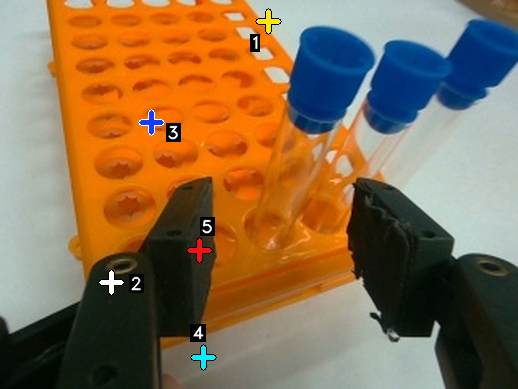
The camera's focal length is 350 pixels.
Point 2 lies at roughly 7 cm from the camera.
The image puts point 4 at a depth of 14 cm.
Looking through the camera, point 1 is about 33 cm away.
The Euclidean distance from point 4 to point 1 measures 30 cm.
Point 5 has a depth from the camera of 8 cm.
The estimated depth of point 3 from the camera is 16 cm.
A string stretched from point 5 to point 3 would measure 9 cm.
